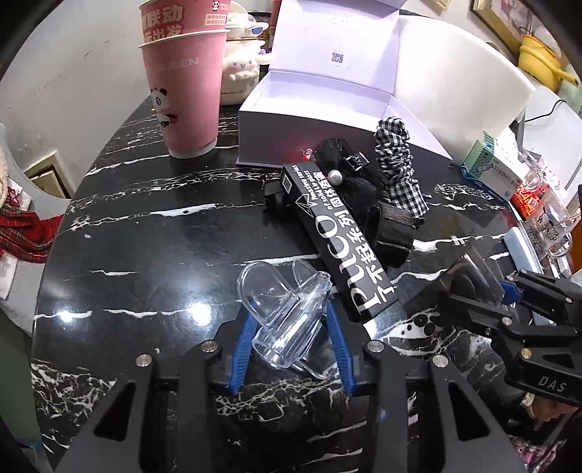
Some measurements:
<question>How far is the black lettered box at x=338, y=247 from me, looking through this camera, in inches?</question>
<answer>5.1 inches</answer>
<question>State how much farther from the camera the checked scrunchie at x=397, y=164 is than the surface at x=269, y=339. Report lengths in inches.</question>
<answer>2.4 inches</answer>
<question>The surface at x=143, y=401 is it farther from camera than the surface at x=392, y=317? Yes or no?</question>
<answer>no</answer>
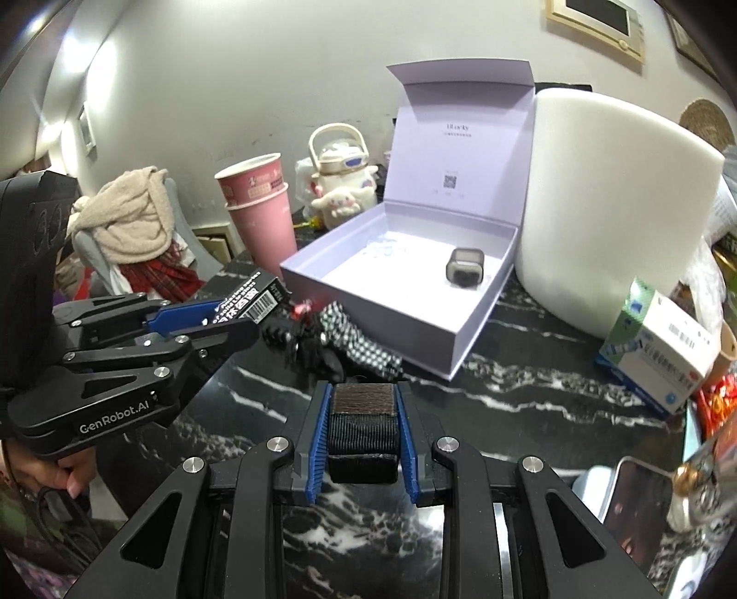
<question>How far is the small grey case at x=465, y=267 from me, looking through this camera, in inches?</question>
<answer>12.4 inches</answer>
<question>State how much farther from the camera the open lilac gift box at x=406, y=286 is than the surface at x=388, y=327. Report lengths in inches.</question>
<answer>3.7 inches</answer>
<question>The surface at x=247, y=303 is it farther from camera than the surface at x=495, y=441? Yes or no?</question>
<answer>no</answer>
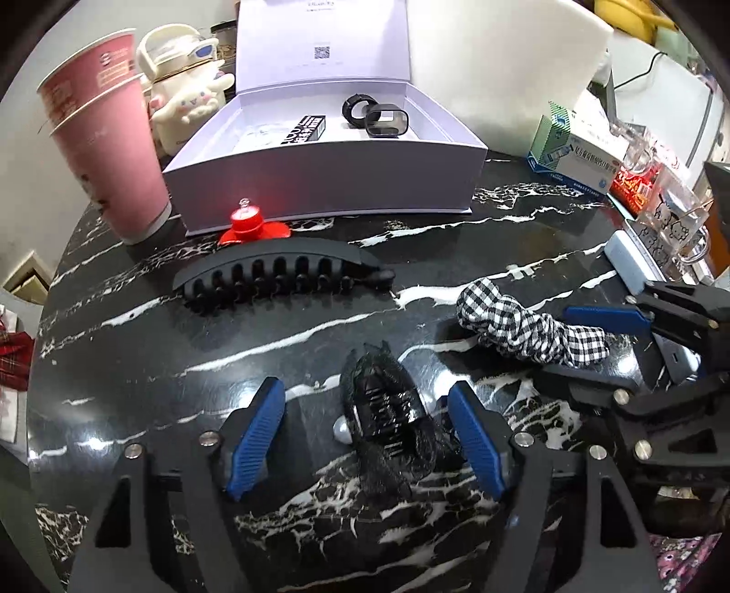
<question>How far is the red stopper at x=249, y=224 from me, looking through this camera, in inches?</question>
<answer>5.8 inches</answer>
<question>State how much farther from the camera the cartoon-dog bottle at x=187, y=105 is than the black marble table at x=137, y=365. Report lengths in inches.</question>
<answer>2.9 inches</answer>
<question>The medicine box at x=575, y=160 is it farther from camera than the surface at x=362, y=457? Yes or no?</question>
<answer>yes</answer>
